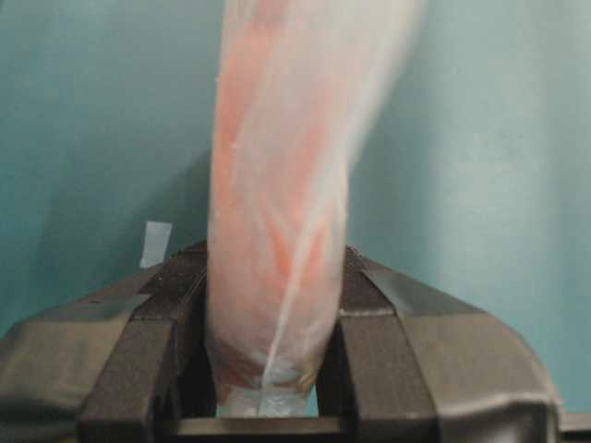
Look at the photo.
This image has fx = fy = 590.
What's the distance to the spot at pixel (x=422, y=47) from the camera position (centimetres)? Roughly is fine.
21
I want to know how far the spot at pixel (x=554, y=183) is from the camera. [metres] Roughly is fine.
0.20
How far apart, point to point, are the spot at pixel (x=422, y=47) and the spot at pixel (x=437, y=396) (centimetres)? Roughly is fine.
17
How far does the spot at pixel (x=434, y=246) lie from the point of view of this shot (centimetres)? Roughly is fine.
19
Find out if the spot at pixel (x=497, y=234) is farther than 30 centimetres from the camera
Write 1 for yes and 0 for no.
0
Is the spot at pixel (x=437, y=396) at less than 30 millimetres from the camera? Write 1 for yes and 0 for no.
0
